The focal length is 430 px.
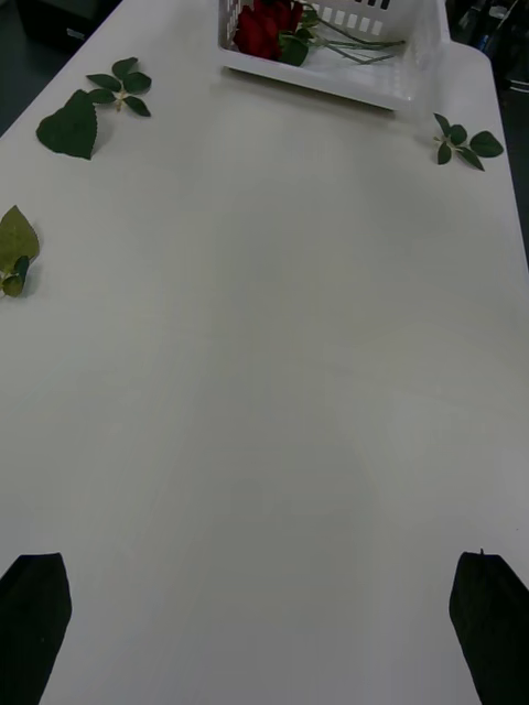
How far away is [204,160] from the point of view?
1.951 ft

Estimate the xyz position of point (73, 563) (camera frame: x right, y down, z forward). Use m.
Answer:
(-0.146, 0.164, 0.333)

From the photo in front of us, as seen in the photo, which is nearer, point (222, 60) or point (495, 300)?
point (495, 300)

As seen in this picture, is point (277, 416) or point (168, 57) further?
point (168, 57)

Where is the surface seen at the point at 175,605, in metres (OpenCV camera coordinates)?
(-0.066, 0.195, 0.330)

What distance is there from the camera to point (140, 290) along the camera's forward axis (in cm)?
47.0

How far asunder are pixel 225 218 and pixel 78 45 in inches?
78.61

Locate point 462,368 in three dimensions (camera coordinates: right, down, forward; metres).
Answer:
(0.226, 0.018, 0.487)

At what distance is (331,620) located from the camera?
1.120 ft

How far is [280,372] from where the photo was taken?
17.58 inches

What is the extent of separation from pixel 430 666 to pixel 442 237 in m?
0.497

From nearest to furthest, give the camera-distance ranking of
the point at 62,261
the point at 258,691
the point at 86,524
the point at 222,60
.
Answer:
1. the point at 258,691
2. the point at 86,524
3. the point at 62,261
4. the point at 222,60

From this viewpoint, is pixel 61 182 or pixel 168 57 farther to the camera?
pixel 168 57

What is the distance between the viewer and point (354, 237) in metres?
0.565

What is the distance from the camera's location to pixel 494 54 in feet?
3.251

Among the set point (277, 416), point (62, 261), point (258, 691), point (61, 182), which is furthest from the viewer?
point (61, 182)

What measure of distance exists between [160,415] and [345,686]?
0.860 ft

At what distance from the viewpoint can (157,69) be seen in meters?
0.688

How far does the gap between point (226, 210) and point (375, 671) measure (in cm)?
50.0

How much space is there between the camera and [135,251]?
0.495 m

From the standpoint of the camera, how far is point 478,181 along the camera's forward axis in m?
0.678

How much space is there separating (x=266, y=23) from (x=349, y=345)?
1.762 ft

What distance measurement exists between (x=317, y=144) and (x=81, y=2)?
1.907 meters
